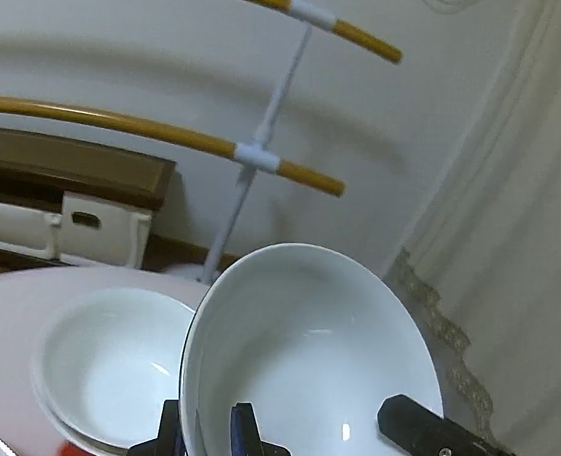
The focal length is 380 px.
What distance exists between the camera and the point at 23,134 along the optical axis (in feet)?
3.83

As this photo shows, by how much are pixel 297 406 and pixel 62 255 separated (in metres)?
1.18

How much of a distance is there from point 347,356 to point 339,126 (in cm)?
117.4

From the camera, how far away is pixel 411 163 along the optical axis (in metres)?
1.33

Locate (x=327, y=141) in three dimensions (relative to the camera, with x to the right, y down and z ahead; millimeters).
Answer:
(162, -292, 1295)

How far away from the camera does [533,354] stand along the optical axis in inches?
38.55

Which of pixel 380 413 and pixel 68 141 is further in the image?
pixel 68 141

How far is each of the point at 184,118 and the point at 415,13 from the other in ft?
2.78

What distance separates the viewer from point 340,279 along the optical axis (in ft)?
0.59

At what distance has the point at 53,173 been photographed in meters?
1.01

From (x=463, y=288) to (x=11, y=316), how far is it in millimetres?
1428

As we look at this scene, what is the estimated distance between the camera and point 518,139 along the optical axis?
1.19m

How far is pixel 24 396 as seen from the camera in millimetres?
203

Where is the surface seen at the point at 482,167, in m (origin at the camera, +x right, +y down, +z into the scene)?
(0.755, -0.260, 1.319)

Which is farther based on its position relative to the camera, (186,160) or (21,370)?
(186,160)

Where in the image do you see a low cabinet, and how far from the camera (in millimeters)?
(7, 182), 1047 millimeters

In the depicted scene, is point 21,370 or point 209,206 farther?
point 209,206

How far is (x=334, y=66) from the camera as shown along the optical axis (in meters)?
1.17
